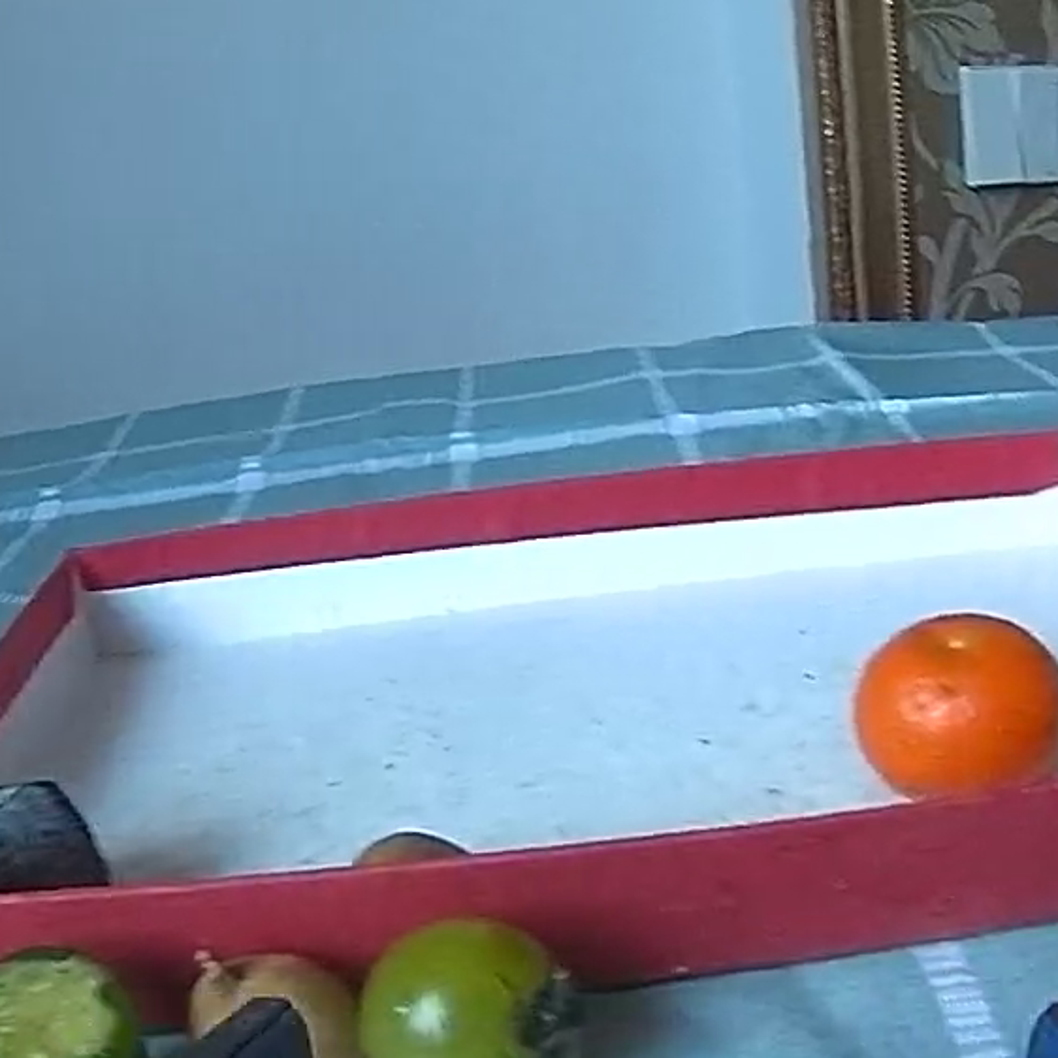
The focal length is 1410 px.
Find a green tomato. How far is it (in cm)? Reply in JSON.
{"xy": [467, 1013], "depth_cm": 20.1}
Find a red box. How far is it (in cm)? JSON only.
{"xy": [593, 682], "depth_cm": 35.3}
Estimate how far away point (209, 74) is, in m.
0.808
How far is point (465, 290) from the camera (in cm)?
92.1
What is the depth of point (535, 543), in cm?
40.1
